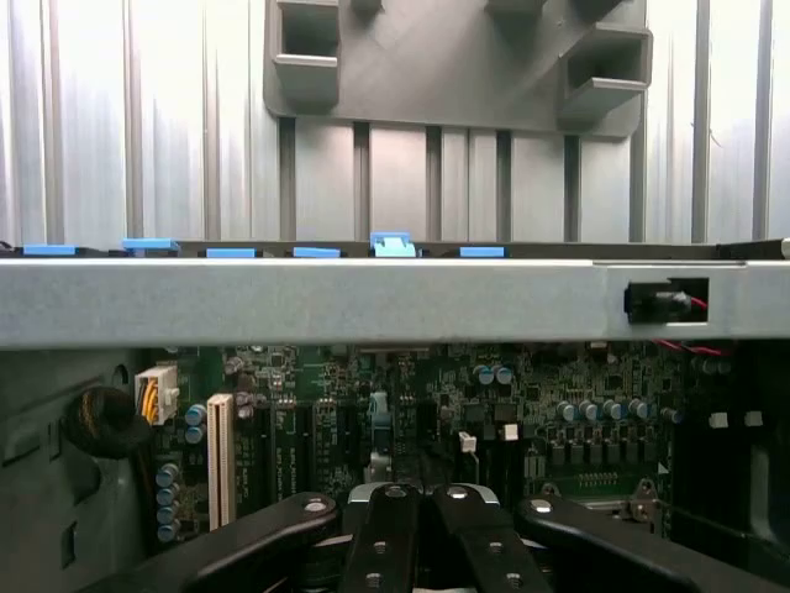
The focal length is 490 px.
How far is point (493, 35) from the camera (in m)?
0.26
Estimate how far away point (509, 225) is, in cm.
27.3
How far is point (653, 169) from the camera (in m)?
0.28
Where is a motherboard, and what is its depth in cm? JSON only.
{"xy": [569, 420], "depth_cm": 25.8}
